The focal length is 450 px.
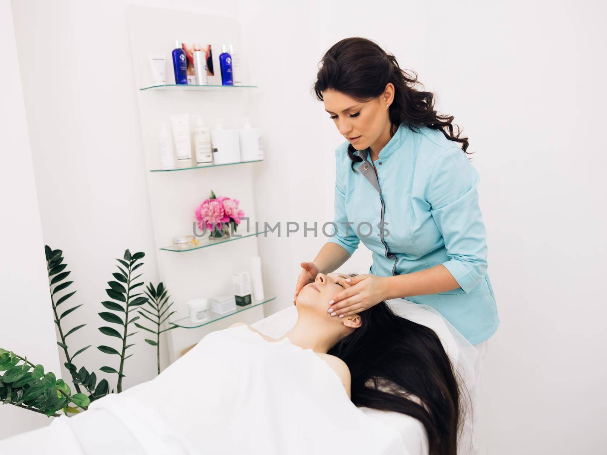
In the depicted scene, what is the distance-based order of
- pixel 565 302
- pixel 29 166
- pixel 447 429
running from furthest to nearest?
pixel 565 302 → pixel 29 166 → pixel 447 429

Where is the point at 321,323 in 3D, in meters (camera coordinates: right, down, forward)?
(0.05, 0.28, 1.31)

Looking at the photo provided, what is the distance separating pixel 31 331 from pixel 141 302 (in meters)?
0.41

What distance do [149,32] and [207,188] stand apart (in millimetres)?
677

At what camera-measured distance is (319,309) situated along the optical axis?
1304 mm

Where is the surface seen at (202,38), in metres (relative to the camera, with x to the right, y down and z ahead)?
(-0.44, -0.82, 1.92)

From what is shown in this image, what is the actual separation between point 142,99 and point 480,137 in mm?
1327

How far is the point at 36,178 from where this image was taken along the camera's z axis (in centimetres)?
160

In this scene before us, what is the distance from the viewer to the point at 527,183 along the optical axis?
5.41ft

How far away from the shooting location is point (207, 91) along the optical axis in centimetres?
197

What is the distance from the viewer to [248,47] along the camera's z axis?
2126 mm

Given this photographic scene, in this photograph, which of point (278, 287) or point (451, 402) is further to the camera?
point (278, 287)

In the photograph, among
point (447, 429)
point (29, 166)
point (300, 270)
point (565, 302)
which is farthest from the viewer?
point (300, 270)

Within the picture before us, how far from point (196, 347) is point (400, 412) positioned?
53 centimetres

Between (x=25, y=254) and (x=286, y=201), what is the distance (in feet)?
3.92

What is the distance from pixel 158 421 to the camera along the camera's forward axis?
91 centimetres

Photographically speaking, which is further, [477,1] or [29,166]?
[477,1]

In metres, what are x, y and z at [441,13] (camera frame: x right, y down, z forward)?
(0.53, -0.83, 1.75)

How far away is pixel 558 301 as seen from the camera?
166 cm

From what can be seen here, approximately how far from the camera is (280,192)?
223 cm

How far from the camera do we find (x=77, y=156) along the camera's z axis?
5.57ft

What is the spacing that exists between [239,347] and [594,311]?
1.27m

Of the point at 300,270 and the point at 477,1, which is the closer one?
the point at 477,1
